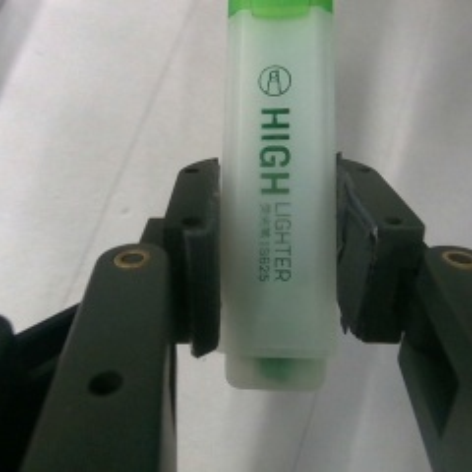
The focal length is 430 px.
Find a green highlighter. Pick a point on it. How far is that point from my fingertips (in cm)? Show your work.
Where the fingertips would meet: at (262, 217), depth ≈ 10.8 cm
Green highlighter: at (280, 148), depth ≈ 8.2 cm
Ahead = object depth - fingertip depth = 8.2 - 10.8 = -2.6 cm
Right of the fingertips ≈ 0.2 cm
Down from the fingertips ≈ -1.2 cm
Straight-line distance = sqrt(ahead^2 + right^2 + down^2) = sqrt((-2.6)^2 + 0.2^2 + (-1.2)^2) = 2.9 cm
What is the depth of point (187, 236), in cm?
7.0
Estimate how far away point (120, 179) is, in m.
0.162
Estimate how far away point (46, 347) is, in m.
0.069
